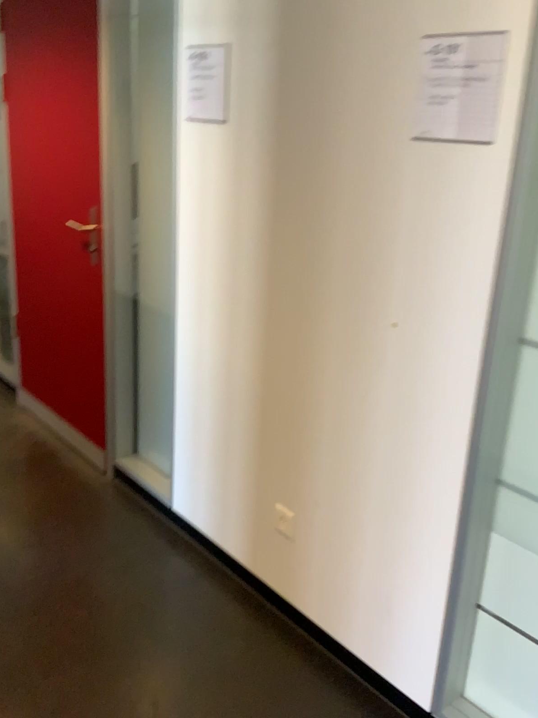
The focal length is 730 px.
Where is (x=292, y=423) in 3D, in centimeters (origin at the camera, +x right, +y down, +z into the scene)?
(7, 19, 217)

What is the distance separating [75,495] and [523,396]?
6.31 ft

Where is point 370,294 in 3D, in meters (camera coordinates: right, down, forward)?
(0.26, -0.16, 1.83)

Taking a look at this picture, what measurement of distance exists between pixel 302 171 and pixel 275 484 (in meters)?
0.96

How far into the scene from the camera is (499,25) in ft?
4.66

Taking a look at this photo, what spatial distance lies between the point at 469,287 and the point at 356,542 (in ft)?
2.69

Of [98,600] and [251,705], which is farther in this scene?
[98,600]

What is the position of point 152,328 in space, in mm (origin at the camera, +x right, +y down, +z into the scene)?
(-461, -123, 2904)

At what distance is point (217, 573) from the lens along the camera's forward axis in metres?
2.50

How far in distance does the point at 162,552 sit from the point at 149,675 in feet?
1.94

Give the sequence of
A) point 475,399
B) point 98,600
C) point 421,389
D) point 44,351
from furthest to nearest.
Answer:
point 44,351 → point 98,600 → point 421,389 → point 475,399

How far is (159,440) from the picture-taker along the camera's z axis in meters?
3.05

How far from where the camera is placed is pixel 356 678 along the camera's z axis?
2.07 meters

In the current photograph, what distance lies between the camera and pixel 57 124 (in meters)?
3.11

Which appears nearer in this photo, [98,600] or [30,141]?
[98,600]

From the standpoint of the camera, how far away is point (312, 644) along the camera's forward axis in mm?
2195

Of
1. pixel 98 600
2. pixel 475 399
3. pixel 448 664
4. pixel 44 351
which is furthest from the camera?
pixel 44 351

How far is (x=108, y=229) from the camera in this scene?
2.84m

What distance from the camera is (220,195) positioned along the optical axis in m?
2.27

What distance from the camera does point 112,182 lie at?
2.78m

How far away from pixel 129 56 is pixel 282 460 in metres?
1.58

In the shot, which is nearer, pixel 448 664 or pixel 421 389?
pixel 421 389

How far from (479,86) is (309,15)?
0.58 meters
